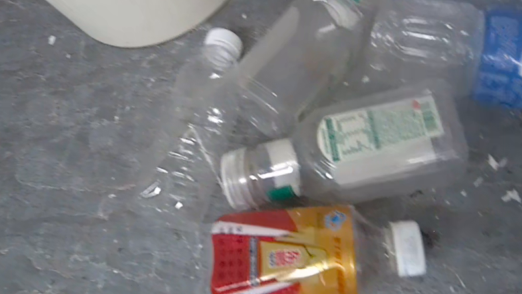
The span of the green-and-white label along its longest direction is 7.6 centimetres.
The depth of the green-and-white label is 28.1 centimetres.
